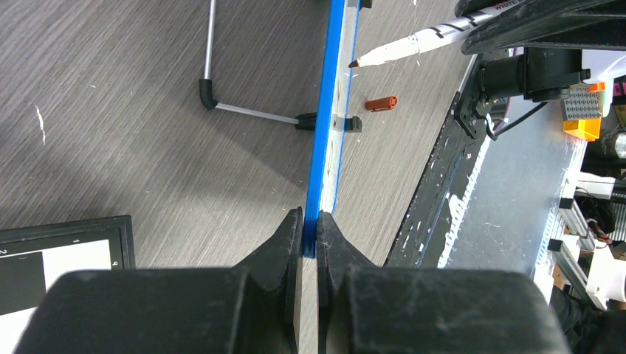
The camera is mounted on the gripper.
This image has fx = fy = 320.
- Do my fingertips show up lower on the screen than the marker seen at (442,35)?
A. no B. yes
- B.
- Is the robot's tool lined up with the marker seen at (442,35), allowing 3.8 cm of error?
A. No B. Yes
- A.
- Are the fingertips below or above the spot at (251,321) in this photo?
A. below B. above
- B.
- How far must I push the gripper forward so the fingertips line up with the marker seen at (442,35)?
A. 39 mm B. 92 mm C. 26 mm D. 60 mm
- D.
